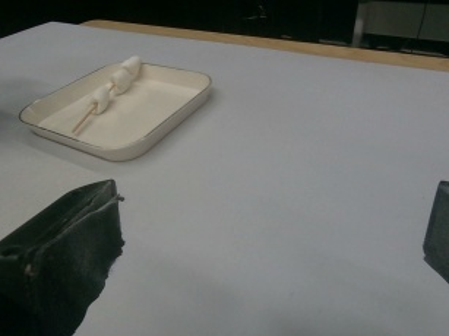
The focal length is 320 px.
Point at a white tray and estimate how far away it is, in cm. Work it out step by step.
Pixel: (120, 133)
Endpoints: (60, 142), (197, 72)
Span in pixels = √((197 − 60)² + (142 − 72)²) = 154 px
True span ≈ 15.7 cm
Depth = focal length × true span / span in pixels = 320 × 15.7 / 154 = 32.6 cm
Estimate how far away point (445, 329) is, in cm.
15.1
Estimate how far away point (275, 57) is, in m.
0.416
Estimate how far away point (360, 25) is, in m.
1.577
